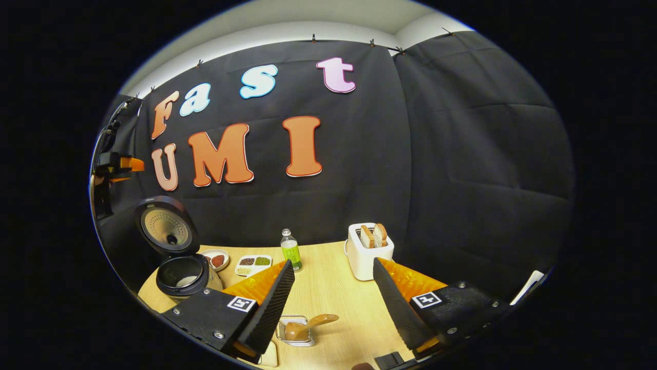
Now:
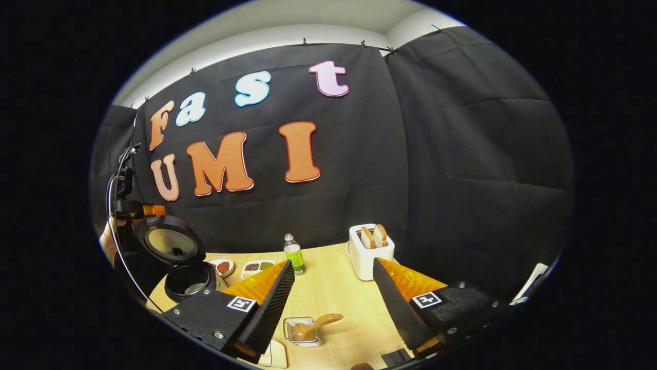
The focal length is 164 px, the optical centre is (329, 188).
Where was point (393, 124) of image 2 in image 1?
[398, 123]
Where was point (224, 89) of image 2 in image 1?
[230, 81]
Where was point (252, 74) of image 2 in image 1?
[259, 67]
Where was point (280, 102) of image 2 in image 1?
[285, 95]
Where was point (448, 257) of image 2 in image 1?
[447, 260]
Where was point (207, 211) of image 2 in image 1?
[205, 203]
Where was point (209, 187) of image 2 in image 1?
[208, 178]
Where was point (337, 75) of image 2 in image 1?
[345, 72]
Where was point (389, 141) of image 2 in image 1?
[393, 140]
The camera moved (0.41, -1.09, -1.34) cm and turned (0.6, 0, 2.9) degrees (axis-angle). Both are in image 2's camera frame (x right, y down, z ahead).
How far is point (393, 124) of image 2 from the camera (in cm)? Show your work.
In image 1: (398, 123)
Lens distortion: too large to triangulate
Depth by eye ≈ 78.4 cm
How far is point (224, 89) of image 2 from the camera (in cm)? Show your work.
In image 1: (230, 81)
Lens distortion: too large to triangulate
Depth by eye ≈ 57.2 cm
